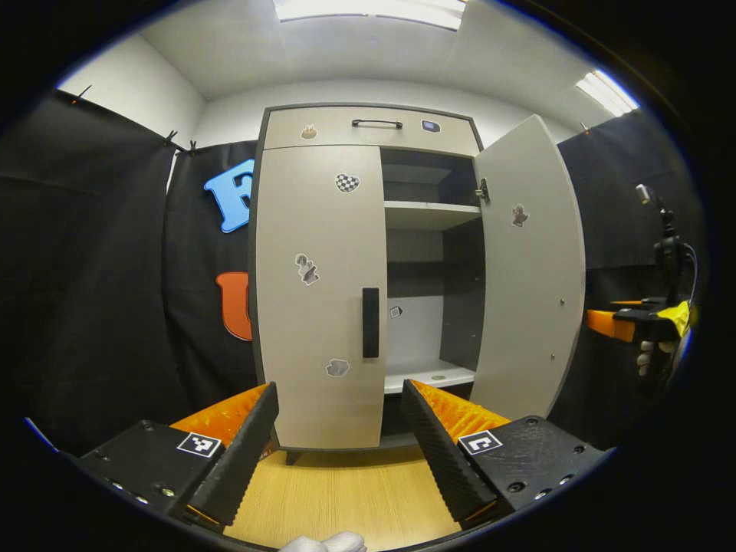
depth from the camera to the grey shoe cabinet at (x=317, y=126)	30.6 cm
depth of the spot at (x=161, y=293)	63.6 cm
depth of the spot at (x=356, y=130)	31.3 cm
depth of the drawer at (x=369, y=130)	31.6 cm
